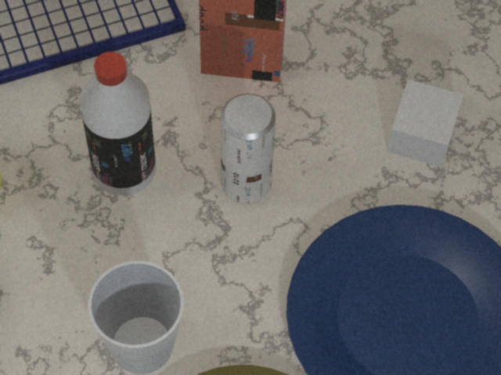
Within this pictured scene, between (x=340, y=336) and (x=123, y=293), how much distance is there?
216 millimetres

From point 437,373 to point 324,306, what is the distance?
128 millimetres

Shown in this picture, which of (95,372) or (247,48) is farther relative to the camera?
(247,48)

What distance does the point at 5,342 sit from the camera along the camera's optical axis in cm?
125.5

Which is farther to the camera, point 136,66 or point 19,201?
point 136,66

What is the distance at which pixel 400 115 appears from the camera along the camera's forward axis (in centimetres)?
134.1

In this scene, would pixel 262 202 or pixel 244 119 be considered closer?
pixel 244 119

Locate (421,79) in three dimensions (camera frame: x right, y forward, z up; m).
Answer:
(0.189, 1.418, 0.119)

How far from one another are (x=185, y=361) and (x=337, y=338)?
0.149 m

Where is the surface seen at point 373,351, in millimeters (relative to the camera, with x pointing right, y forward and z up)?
(119, 1253, -160)

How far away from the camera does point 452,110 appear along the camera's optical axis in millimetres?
1345

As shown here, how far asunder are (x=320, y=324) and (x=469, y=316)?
0.149 m

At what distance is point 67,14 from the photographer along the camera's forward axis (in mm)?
1432

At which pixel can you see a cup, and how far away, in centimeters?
(137, 314), 126.2 centimeters

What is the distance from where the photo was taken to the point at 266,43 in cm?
135.2

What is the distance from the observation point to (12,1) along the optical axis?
144.0 centimetres

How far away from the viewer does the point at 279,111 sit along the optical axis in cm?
139.4

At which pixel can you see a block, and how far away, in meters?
(424, 123), 1.337 meters

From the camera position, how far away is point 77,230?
131.7 centimetres
